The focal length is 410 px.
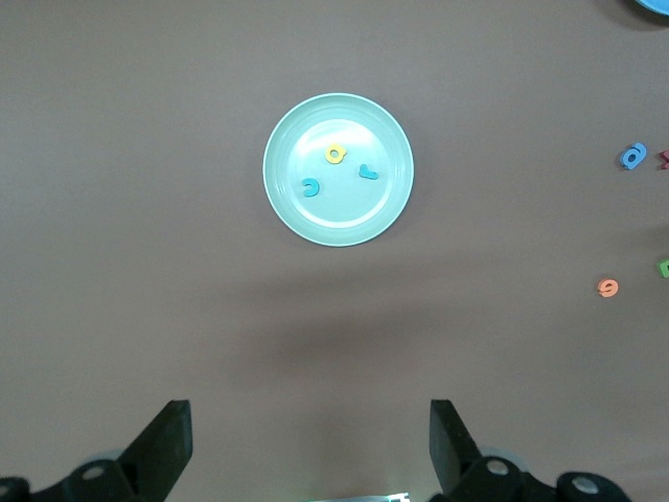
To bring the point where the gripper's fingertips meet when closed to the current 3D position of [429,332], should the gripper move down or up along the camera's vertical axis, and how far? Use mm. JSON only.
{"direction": "down", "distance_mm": 50}

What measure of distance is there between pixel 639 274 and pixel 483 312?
23.0 cm

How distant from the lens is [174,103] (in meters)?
0.537

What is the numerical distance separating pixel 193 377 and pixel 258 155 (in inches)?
13.54

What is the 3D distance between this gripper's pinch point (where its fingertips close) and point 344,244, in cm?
39.7

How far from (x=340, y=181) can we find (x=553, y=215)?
0.303 m

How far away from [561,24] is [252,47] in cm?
40.2

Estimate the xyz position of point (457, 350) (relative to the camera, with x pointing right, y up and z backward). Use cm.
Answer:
(17.8, -14.2, -60.2)

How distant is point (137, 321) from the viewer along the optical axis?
594 mm

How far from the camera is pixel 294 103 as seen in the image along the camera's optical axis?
538 millimetres

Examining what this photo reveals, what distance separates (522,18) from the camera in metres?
0.518

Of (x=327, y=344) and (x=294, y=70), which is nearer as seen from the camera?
(x=294, y=70)

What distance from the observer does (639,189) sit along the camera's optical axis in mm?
559

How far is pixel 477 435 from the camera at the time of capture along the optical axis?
2.062 feet

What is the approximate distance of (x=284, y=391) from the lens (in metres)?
0.615

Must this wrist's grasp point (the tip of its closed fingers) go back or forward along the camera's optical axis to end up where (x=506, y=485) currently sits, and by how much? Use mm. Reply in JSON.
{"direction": "back", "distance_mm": 67}

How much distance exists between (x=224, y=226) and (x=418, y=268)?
0.923 ft

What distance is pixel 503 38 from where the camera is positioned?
522mm

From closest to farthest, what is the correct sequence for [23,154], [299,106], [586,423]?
[299,106], [23,154], [586,423]

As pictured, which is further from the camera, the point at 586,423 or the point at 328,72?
the point at 586,423

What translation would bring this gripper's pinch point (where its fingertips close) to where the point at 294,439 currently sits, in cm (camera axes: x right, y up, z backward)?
(-5.8, -22.5, -46.6)

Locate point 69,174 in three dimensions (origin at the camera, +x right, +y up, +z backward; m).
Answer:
(-0.371, 0.113, -0.555)

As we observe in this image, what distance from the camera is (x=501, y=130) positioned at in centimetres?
54.4

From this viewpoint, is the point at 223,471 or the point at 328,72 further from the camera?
the point at 223,471

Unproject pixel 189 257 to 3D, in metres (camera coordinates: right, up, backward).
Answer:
(-0.211, -0.003, -0.577)

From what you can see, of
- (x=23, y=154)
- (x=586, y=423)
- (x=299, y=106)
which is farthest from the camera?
(x=586, y=423)

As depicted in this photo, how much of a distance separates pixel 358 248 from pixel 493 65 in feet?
0.989
